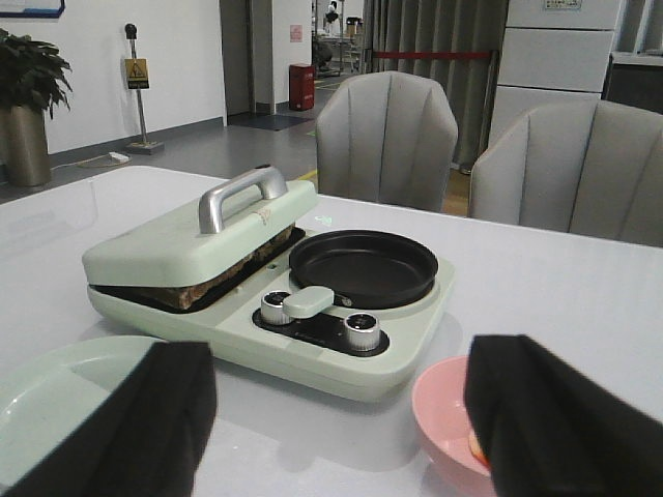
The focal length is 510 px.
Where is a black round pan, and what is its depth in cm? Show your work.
Pixel: (374, 269)
Endpoints: (289, 261), (433, 277)
Apparent size = √((433 - 289)² + (277 - 261)²) = 145 px
Real size ≈ 15.7 cm
Depth = focal length × real size / apparent size = 510 × 15.7 / 145 = 55.2 cm
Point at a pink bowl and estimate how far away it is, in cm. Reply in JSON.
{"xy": [438, 406], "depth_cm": 41.2}
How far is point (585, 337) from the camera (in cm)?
57.4
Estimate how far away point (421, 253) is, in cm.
58.8
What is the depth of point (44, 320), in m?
0.583
